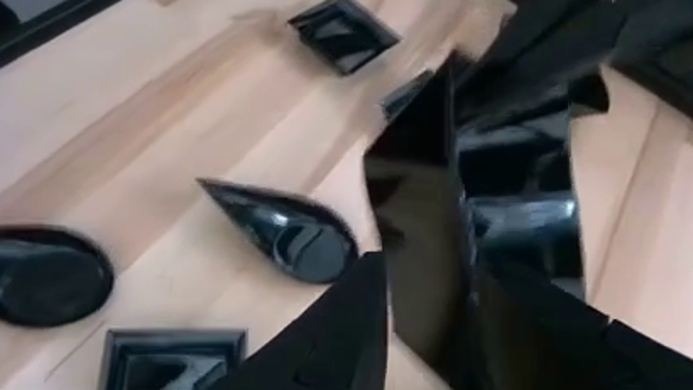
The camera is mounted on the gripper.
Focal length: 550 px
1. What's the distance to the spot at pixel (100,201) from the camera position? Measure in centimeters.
30.6 cm
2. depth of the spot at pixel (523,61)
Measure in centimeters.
13.9 cm
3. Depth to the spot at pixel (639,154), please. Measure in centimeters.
43.1 cm
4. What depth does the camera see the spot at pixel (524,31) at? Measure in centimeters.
13.8 cm
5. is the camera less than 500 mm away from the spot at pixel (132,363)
yes
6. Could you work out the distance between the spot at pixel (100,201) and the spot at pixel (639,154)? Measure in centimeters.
39.3 cm
